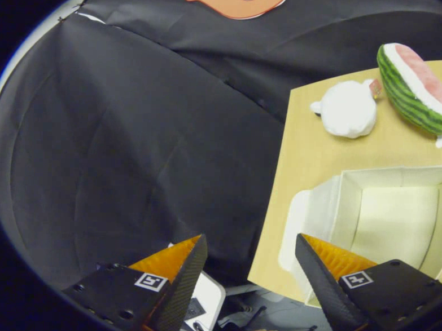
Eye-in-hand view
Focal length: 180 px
(1) Would pixel (265, 72) be farther from the viewpoint than the wooden table @ (307, 154)?
Solution: yes
(2) how far the wooden table @ (307, 154) from the white storage box @ (397, 210)
Solution: around 12.7 inches
(3) Depth of the white storage box @ (397, 210) from the viewer?
Solution: around 8.5 inches
(4) how far away is the white plush toy @ (348, 109) from the camera in this shot
Solution: around 12.2 inches
(5) What's the difference between how far pixel (258, 115) is and how far pixel (276, 207) is from the camera?
Solution: around 16.5 inches
(6) Give me the depth of pixel (362, 90).
Solution: around 11.3 inches
(7) camera to pixel (138, 216) distance pls
Solution: around 30.3 inches
